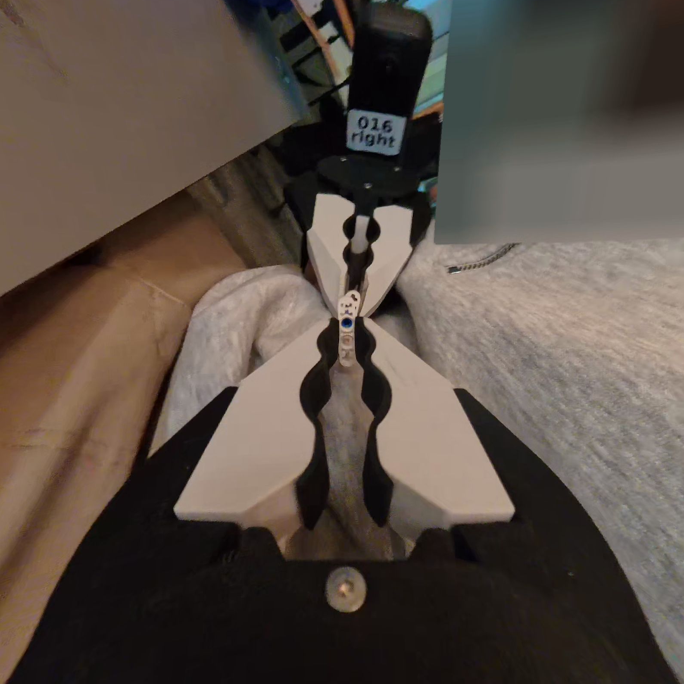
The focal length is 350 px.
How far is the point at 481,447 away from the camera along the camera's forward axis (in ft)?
0.248

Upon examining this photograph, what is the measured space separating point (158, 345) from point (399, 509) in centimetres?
15.0

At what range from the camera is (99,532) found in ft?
0.200

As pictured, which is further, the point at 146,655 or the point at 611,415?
the point at 611,415

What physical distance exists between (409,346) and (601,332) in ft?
0.268

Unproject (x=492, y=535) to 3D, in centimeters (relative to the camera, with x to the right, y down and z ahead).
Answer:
(2.7, 3.4, 5.9)

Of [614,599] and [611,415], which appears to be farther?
[611,415]

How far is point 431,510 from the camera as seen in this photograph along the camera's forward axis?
0.064 metres

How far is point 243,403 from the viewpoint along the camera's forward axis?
0.089m

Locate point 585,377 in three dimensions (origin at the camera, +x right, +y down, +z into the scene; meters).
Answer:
(0.083, 0.012, 0.115)

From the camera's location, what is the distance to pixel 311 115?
10.422ft

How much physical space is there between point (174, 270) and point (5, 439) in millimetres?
120

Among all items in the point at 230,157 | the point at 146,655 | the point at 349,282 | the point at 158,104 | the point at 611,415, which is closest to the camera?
the point at 146,655

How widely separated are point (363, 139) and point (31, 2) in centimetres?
17.8

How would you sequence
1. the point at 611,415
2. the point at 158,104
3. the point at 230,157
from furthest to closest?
the point at 230,157 → the point at 158,104 → the point at 611,415

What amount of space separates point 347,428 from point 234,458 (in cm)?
8.4

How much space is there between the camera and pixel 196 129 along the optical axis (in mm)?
247

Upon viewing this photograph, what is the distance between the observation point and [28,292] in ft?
0.499

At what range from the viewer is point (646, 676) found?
0.043m

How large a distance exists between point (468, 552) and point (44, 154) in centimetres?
19.1

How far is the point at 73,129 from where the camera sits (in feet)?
0.510

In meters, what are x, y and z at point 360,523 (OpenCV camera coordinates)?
(0.007, 0.071, 0.132)
